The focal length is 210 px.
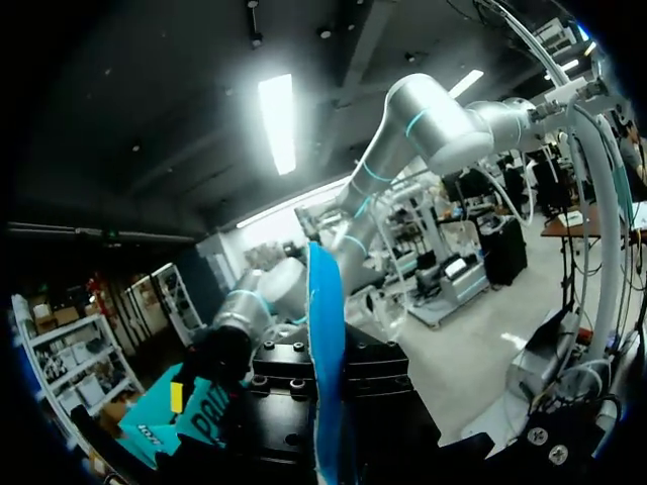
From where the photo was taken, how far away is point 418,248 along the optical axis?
3.526 m

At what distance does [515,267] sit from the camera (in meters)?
1.565

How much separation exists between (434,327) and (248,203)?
20.126ft

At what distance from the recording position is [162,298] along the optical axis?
125.97 inches

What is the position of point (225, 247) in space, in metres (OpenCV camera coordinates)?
(-3.598, -0.105, 6.556)

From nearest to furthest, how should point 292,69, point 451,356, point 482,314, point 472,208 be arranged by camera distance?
point 451,356 → point 482,314 → point 472,208 → point 292,69

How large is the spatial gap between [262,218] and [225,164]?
2938mm

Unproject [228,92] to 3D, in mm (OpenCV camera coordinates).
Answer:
(-1326, -2012, 1923)

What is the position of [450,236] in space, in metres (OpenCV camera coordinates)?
(1.382, -0.156, 2.252)

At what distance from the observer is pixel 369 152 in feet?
1.400

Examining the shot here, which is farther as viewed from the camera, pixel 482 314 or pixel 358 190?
pixel 482 314

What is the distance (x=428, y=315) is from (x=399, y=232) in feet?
8.639

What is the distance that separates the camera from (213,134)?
2.324 metres

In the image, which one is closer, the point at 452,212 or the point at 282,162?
the point at 452,212

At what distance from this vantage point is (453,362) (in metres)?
1.127

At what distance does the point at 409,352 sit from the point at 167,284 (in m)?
4.323

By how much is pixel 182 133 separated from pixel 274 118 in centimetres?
155.1

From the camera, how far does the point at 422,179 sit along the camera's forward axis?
175.2 cm

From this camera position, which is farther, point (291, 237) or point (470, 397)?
point (291, 237)

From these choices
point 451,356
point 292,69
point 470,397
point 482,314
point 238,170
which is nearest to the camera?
point 470,397

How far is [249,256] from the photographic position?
677.7cm

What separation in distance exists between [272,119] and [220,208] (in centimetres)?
506.6

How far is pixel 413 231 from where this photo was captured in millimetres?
4137
